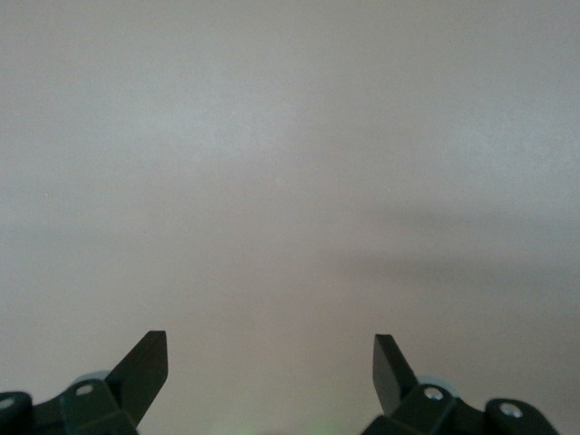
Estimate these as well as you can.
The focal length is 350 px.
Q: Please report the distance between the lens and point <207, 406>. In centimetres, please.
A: That's 68cm.
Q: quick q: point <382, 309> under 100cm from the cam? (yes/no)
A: yes
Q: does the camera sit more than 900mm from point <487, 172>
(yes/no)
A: no
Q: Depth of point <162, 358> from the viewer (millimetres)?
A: 148mm.
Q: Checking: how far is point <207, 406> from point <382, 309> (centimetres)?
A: Estimated: 39cm.
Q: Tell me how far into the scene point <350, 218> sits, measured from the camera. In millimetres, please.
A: 609mm, roughly.
